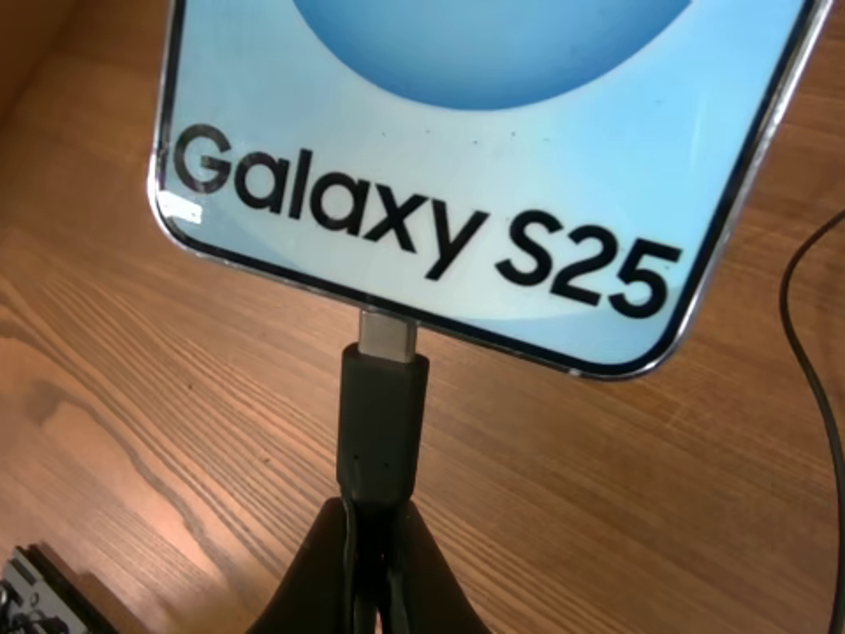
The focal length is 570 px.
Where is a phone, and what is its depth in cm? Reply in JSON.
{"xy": [469, 161], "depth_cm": 6.3}
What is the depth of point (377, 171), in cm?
6.6
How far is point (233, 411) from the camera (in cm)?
48.5
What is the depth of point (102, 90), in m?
0.673
